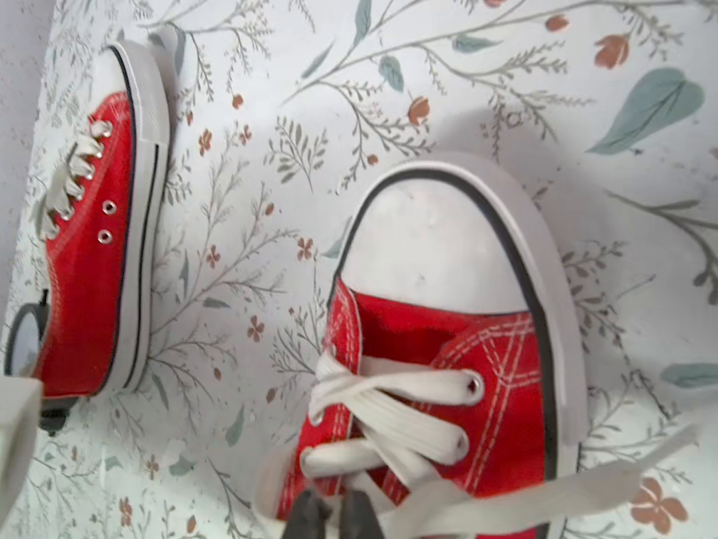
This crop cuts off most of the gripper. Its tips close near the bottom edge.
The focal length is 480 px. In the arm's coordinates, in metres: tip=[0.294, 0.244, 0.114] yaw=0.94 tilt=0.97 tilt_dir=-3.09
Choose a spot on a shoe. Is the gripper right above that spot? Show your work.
Shoe: at (78, 338)
Where the gripper would land: (446, 485)
Offset right in the picture ≈ -0.271 m
Offset up in the picture ≈ 0.045 m
Picture right, in the arm's axes = (cos(yaw), sin(yaw)) = (cos(0.94), sin(0.94)) = (0.590, 0.808)
Picture up, in the arm's axes = (-sin(yaw), cos(yaw)) = (-0.808, 0.590)
Move = offset right * picture right + offset up * picture up = -0.271 * (0.590, 0.808) + 0.045 * (-0.808, 0.590) = (-0.196, -0.192) m
Target = tip + move = (0.294, 0.244) + (-0.196, -0.192) = (0.098, 0.052) m
Length of the move = sqrt((-0.196)^2 + (-0.192)^2) = 0.274 m
Lined up (within 0.02 m)? 0.274 >= 0.02, so no
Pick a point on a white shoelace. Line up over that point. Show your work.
White shoelace: at (64, 190)
Where the gripper would land: (446, 485)
Offset right in the picture ≈ -0.282 m
Offset up in the picture ≈ 0.139 m
Picture right, in the arm's axes = (cos(yaw), sin(yaw)) = (cos(0.94), sin(0.94)) = (0.590, 0.808)
Picture up, in the arm's axes = (-sin(yaw), cos(yaw)) = (-0.808, 0.590)
Move = offset right * picture right + offset up * picture up = -0.282 * (0.590, 0.808) + 0.139 * (-0.808, 0.590) = (-0.279, -0.146) m
Target = tip + move = (0.294, 0.244) + (-0.279, -0.146) = (0.015, 0.098) m
Length of the move = sqrt((-0.279)^2 + (-0.146)^2) = 0.315 m
Lined up already (within 0.02 m)? 0.315 >= 0.02, so no
